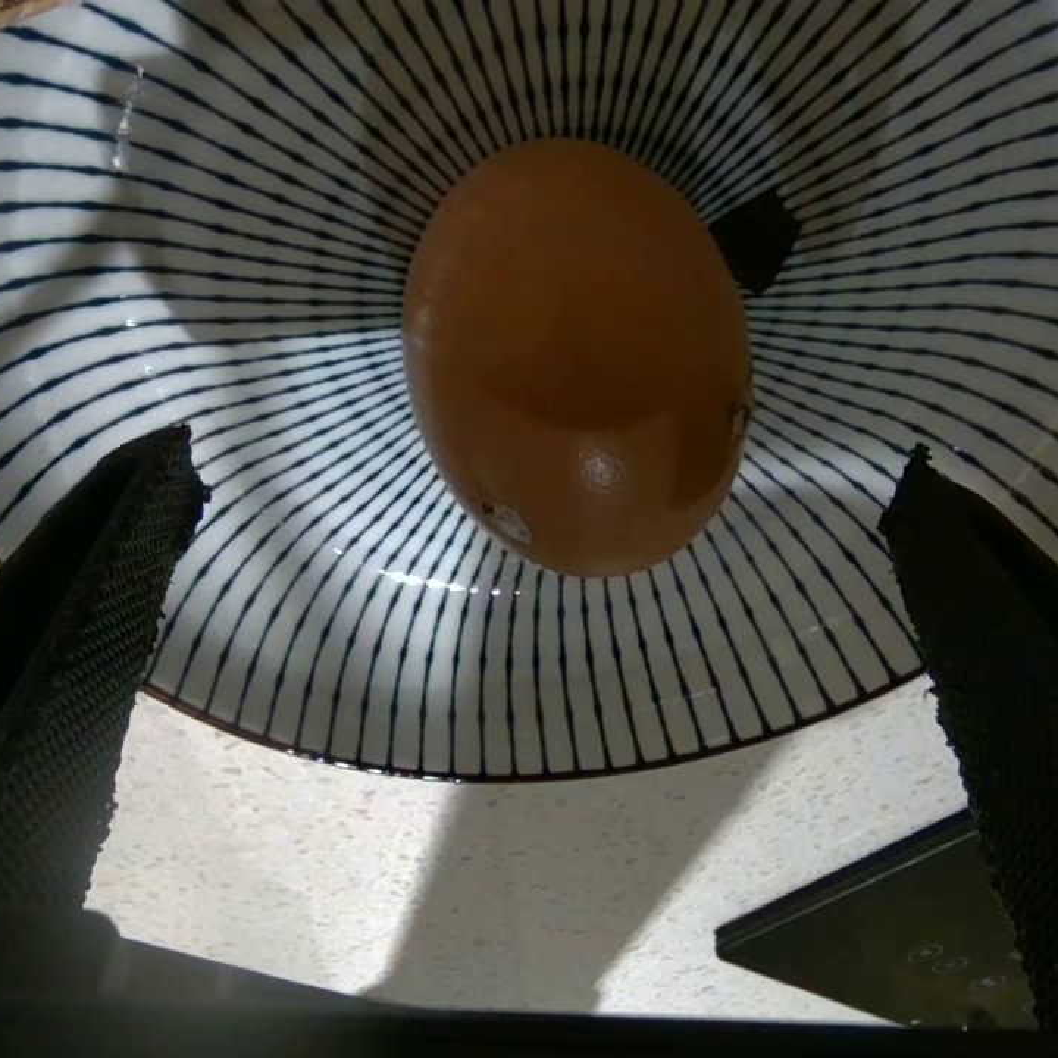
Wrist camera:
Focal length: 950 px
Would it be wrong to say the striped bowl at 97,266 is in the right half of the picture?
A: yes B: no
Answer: A
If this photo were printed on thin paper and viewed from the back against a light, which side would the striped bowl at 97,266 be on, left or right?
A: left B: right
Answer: B
